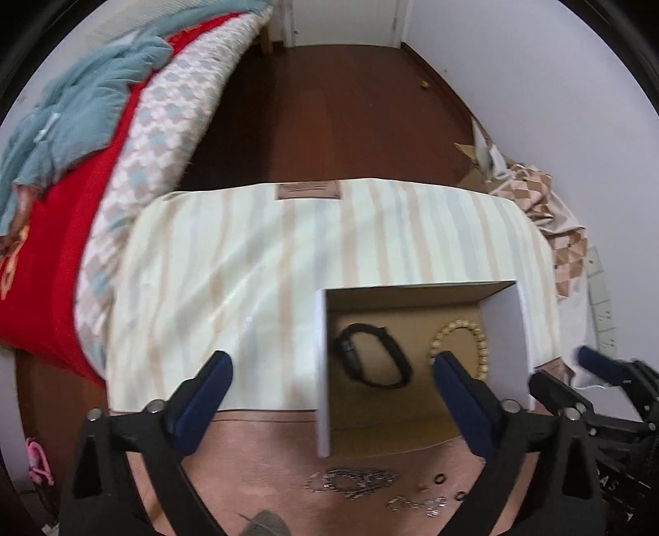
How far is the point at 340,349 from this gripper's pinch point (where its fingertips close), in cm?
8.1

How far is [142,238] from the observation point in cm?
26.0

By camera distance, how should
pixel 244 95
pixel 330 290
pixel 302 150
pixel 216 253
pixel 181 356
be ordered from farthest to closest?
pixel 244 95 → pixel 302 150 → pixel 216 253 → pixel 181 356 → pixel 330 290

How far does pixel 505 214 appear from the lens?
0.926 feet

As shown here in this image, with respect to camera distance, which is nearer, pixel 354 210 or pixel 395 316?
pixel 395 316

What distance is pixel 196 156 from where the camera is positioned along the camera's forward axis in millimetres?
900

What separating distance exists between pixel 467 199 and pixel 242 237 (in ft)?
0.939

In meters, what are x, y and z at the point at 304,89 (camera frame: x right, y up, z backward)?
(-0.145, 1.027, -1.078)

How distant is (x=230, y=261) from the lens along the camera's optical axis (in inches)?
9.92

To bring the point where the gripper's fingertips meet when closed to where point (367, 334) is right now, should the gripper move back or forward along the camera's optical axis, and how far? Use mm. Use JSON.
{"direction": "forward", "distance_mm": 105}

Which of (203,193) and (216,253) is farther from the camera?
(203,193)

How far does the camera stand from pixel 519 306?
0.179m

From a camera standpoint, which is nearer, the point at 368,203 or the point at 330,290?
the point at 330,290

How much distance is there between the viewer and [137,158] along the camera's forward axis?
11.76 inches

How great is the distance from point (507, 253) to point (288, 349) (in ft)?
0.941

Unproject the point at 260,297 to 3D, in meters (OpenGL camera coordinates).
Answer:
(-0.069, -0.017, -0.238)

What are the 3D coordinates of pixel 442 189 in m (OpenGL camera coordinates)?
(0.146, 0.118, -0.295)

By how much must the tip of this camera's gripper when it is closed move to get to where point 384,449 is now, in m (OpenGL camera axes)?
(0.038, -0.086, -0.018)

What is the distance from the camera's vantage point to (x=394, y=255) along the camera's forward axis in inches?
10.45

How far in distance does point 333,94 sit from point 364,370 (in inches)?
52.85

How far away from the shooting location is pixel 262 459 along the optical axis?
0.195 m

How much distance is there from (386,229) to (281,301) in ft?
0.453

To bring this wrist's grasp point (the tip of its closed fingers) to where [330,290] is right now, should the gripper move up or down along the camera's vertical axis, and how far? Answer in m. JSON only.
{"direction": "up", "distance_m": 0.027}

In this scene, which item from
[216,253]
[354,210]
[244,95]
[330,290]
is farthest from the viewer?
[244,95]

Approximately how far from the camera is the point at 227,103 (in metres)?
1.039

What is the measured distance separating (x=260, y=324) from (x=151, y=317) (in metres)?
0.136

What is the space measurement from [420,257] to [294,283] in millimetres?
139
